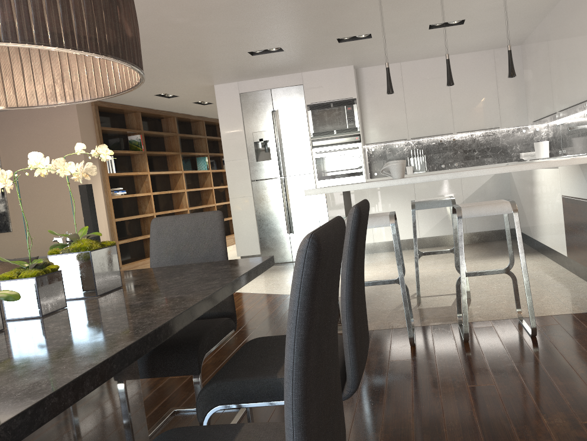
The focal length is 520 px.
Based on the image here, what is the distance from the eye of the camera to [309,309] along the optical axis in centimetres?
82

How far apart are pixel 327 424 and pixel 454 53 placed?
21.4ft

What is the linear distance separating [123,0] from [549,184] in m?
4.20

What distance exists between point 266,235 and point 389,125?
7.40 ft

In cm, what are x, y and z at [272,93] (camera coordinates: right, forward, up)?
(-27, 699, 169)

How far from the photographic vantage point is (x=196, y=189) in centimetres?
953

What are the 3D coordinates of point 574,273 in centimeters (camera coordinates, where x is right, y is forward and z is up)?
(240, 423, -46)

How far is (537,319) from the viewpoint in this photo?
3.21 m

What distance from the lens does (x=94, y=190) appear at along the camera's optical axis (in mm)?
7300

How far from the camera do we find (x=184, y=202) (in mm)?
9230

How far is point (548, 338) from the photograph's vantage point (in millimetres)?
2839

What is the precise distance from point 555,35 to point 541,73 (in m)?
0.72

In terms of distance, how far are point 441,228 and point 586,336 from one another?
3936mm

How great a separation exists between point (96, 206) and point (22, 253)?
139 centimetres

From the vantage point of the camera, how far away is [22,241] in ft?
25.4

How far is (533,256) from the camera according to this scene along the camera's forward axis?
526cm

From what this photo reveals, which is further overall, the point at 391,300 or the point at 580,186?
the point at 391,300

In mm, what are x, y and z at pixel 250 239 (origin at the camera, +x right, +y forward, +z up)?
(-583, 7257, -259)

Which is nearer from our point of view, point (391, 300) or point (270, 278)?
point (391, 300)

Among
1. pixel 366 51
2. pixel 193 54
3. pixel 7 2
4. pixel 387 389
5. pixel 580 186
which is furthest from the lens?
pixel 366 51

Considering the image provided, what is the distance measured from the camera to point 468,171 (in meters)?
3.29

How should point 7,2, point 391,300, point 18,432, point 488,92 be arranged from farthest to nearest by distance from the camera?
point 488,92 → point 391,300 → point 7,2 → point 18,432

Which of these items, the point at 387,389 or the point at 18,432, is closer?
the point at 18,432
